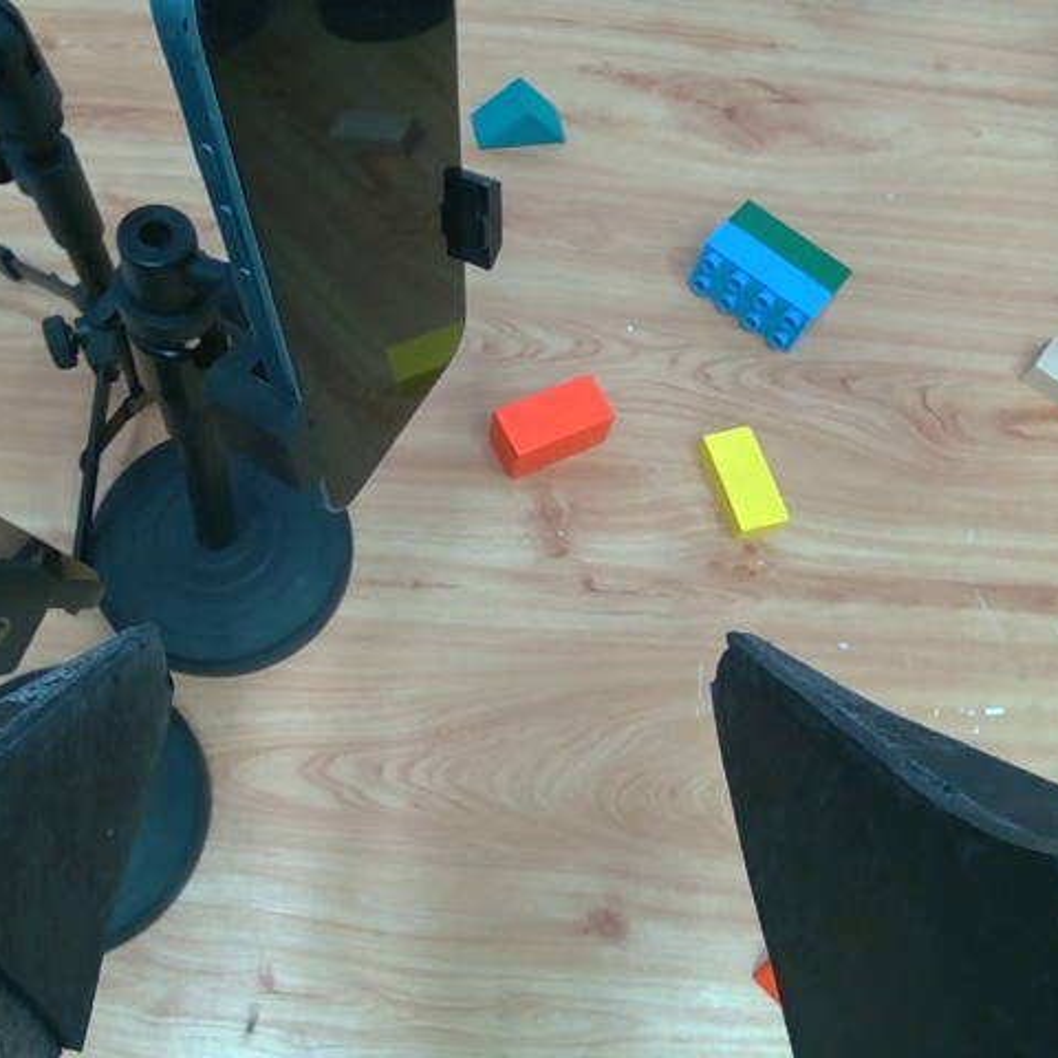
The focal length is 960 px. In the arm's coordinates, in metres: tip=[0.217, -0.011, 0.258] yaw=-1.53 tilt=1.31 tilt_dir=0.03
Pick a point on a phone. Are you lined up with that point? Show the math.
Phone: pixel (311, 78)
Spot straight below the gripper: (408, 839)
Error right in the image ~ -0.023 m
Error up in the image ~ 0.087 m
Image right, in the arm's axes = (cos(yaw), sin(yaw)) = (cos(-1.53), sin(-1.53)) = (0.041, -0.999)
Image up, in the arm's axes = (-sin(yaw), cos(yaw)) = (0.999, 0.041)
Move = error right * image right + error up * image up = -0.023 * (0.041, -0.999) + 0.087 * (0.999, 0.041) = (0.086, 0.027) m
New position = tip + move = (0.217, -0.011) + (0.086, 0.027) = (0.303, 0.016) m
Distance to move = sqrt(0.086**2 + 0.027**2) = 0.090 m
Lined up (within 0.02 m)? 0.090 >= 0.02, so no
